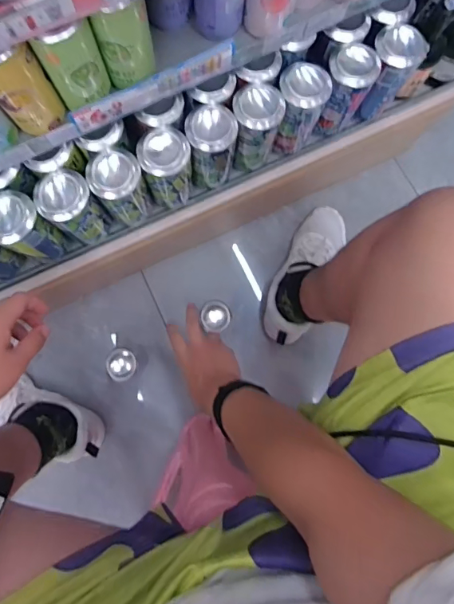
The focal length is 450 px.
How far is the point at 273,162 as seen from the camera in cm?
70.9

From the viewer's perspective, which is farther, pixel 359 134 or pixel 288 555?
pixel 359 134

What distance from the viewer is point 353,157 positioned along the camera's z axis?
1.015 m

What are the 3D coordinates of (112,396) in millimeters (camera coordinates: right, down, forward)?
(-242, 179, 986)

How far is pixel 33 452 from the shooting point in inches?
30.57

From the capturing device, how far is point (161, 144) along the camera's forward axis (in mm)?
510

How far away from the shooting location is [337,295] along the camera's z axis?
24.89 inches

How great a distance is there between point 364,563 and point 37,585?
30.7cm

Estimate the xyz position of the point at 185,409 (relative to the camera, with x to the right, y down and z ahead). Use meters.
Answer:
(-0.089, 0.200, 0.977)

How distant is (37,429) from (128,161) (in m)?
0.529

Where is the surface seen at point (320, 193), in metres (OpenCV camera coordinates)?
(0.211, -0.260, 1.028)

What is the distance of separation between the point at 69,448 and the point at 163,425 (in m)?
0.192

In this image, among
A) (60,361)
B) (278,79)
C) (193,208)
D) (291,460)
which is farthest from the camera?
(60,361)

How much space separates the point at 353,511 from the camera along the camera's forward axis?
377 mm

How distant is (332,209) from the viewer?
972 mm

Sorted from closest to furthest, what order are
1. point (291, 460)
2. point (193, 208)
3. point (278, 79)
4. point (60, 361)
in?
point (291, 460)
point (278, 79)
point (193, 208)
point (60, 361)

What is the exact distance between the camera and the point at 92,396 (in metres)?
0.982

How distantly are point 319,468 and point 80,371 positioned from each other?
683 mm

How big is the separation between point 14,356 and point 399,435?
0.373 meters

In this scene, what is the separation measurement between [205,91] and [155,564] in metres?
0.528

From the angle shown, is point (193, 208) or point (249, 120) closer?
point (249, 120)

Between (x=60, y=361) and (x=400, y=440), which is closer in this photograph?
(x=400, y=440)

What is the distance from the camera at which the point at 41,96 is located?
0.416m
